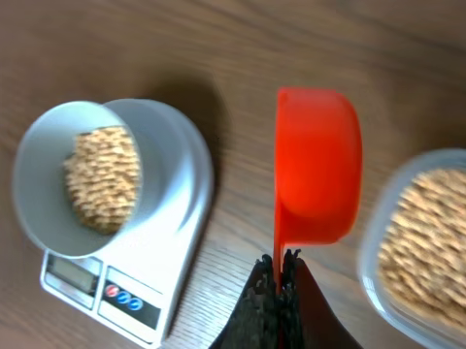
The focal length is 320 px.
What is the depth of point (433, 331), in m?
0.190
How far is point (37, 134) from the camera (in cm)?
25.2
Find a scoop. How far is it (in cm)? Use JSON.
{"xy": [317, 127], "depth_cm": 9.4}
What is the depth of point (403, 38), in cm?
26.0
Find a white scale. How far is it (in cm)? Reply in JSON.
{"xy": [119, 285], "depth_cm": 29.8}
